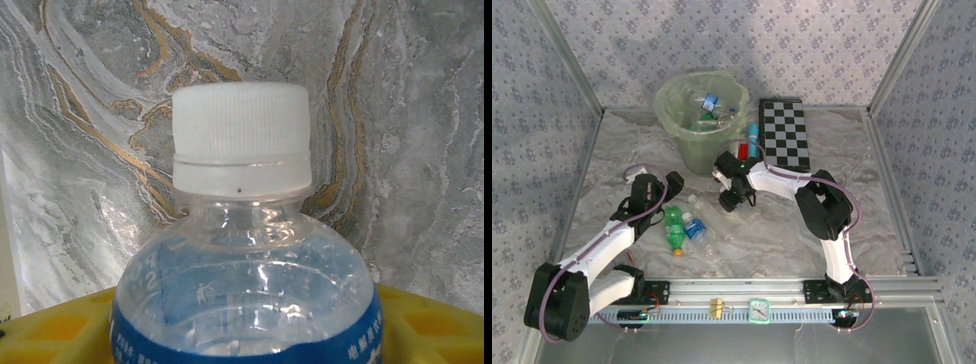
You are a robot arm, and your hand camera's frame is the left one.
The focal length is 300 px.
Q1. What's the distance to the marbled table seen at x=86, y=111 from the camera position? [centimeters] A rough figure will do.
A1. 10 cm

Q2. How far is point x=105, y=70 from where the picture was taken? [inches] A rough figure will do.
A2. 4 in

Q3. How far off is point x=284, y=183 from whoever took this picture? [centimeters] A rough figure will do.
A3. 7 cm

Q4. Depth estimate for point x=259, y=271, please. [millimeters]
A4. 64 mm

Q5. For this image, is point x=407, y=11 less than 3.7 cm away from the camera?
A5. no

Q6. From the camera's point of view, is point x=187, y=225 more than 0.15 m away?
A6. no

